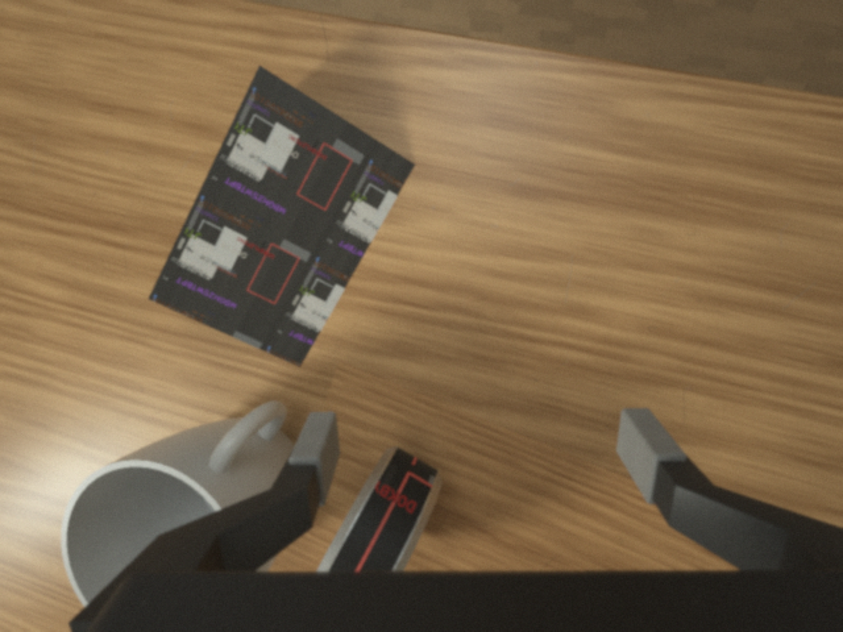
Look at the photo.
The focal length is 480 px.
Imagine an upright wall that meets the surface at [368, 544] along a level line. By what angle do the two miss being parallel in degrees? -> ~66 degrees
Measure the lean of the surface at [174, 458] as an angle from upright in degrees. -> ~0 degrees
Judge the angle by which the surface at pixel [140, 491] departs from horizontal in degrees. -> ~85 degrees
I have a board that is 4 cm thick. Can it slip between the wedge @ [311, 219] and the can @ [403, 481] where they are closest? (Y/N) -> Y
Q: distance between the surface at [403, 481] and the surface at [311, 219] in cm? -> ~15 cm
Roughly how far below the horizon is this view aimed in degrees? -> ~78 degrees
